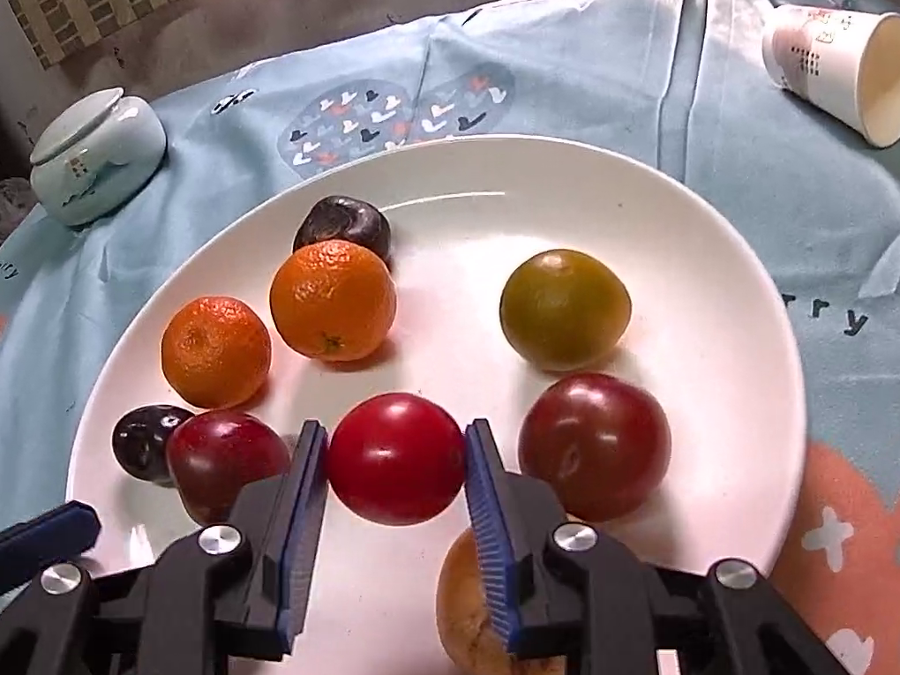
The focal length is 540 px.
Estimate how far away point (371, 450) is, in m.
0.113
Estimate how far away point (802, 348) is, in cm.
14.9
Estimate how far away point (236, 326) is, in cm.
19.9
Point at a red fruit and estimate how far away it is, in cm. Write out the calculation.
Pixel: (396, 457)
Opposite edges: (395, 393), (395, 526)
Span in the image = 526 - 393 = 133 px
Real span ≈ 3.0 cm
Depth = focal length × real span / span in the image = 540 × 3.0 / 133 = 12.2 cm
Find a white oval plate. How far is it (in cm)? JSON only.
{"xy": [714, 251], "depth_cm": 16.1}
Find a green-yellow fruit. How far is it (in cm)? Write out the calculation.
Pixel: (566, 307)
Opposite edges: (510, 276), (616, 347)
Span in the image = √((616 - 510)² + (347 - 276)²) = 128 px
Real span ≈ 4.0 cm
Depth = focal length × real span / span in the image = 540 × 4.0 / 128 = 16.9 cm
